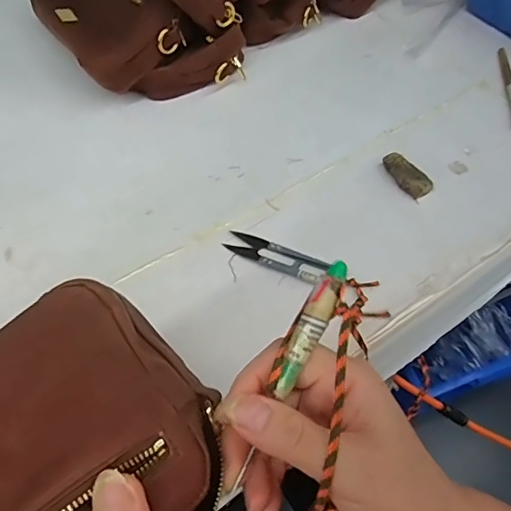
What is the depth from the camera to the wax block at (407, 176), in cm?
44.1
